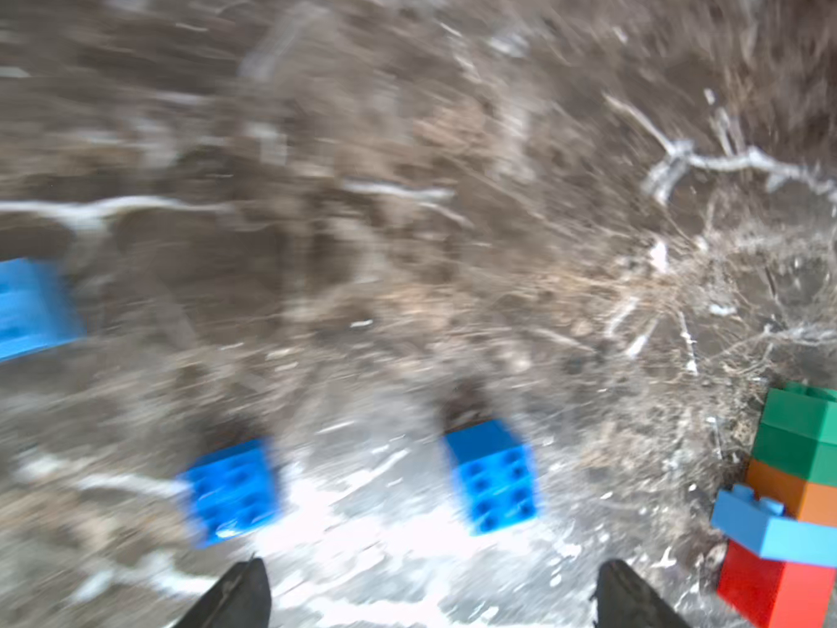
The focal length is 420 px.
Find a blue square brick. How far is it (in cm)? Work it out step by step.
Position in the image: (492, 457)
Endpoints: (457, 487), (532, 463)
Size in the image = √((532 − 457)² + (487 − 463)²) = 79 px
Actual size ≈ 3.3 cm
Distance from the camera = focal length × actual size / size in the image = 420 × 3.3 / 79 = 17.5 cm
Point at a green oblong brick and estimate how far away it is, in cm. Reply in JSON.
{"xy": [829, 465], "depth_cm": 20.4}
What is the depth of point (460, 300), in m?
0.201
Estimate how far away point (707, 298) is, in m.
0.220
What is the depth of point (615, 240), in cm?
20.9
